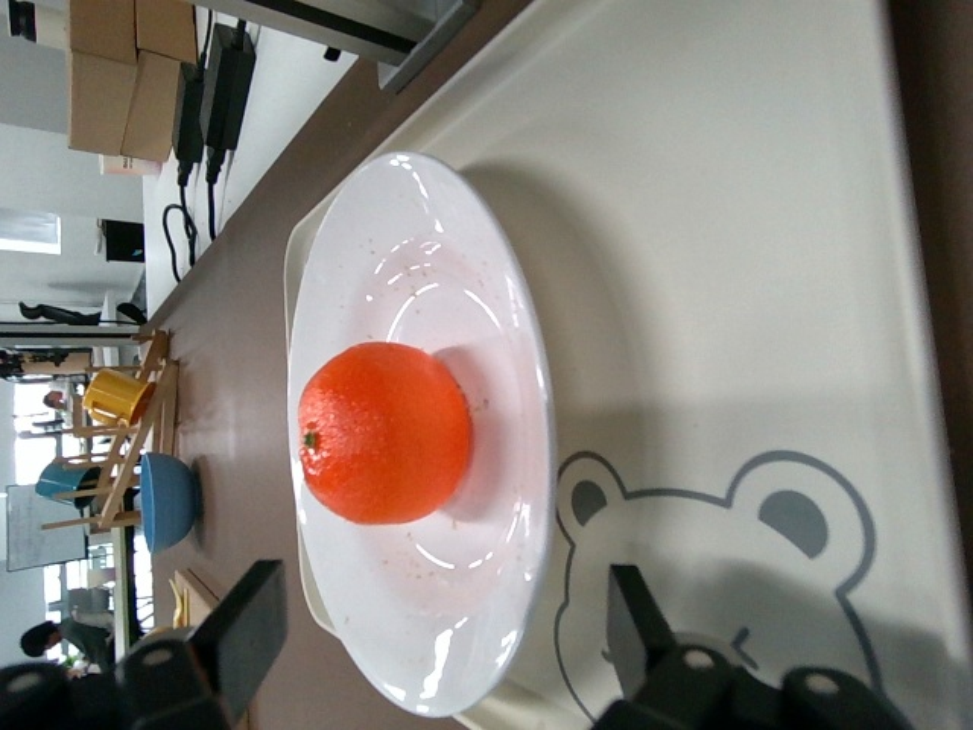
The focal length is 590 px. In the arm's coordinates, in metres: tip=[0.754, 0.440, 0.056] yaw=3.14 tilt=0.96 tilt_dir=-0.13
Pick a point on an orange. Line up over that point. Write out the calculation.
Orange: at (383, 417)
Going straight down, the gripper lands at: (529, 560)
Error right in the picture ≈ -0.055 m
Error up in the picture ≈ 0.042 m
Picture right, in the arm's axes = (cos(yaw), sin(yaw)) = (cos(3.14), sin(3.14)) = (-1.000, 0.002)
Picture up, in the arm's axes = (-sin(yaw), cos(yaw)) = (-0.002, -1.000)
Move = error right · picture right + error up · picture up = -0.055 · (-1.000, 0.002) + 0.042 · (-0.002, -1.000) = (0.055, -0.042) m
Goal = tip + move = (0.754, 0.440) + (0.055, -0.042) = (0.809, 0.398) m
Length of the move = √(0.055² + (-0.042)²) = 0.069 m
Lined up before moving (within 0.02 m)? 0.069 ≥ 0.02, so no
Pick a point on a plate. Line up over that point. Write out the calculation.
Plate: at (427, 599)
Going straight down, the gripper lands at: (529, 560)
Error right in the picture ≈ -0.093 m
Error up in the picture ≈ -0.047 m
Picture right, in the arm's axes = (cos(yaw), sin(yaw)) = (cos(3.14), sin(3.14)) = (-1.000, 0.002)
Picture up, in the arm's axes = (-sin(yaw), cos(yaw)) = (-0.002, -1.000)
Move = error right · picture right + error up · picture up = -0.093 · (-1.000, 0.002) + (-0.047) · (-0.002, -1.000) = (0.093, 0.047) m
Goal = tip + move = (0.754, 0.440) + (0.093, 0.047) = (0.847, 0.487) m
Length of the move = √(0.093² + 0.047²) = 0.104 m
Lined up before moving (within 0.02 m)? 0.104 ≥ 0.02, so no
